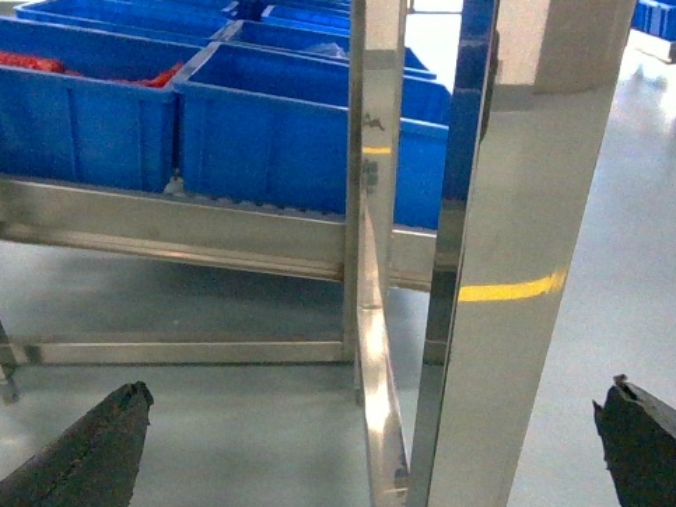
**Question:** So how far away from us is point (200, 192) in this picture (cm)? No need to be exact.
**Answer:** 88 cm

**Question:** So how far away from us is point (142, 371) in this picture (cm)? No need to be exact.
**Answer:** 94 cm

**Question:** So how far away from us is point (151, 146) in this picture (cm)? No need to be exact.
**Answer:** 83 cm

**Question:** So how far away from us is point (104, 416) in this picture (cm)? No need to be exact.
**Answer:** 9 cm

**Question:** So how far away from us is point (69, 10) in this picture (cm)? No need to be exact.
**Answer:** 137 cm

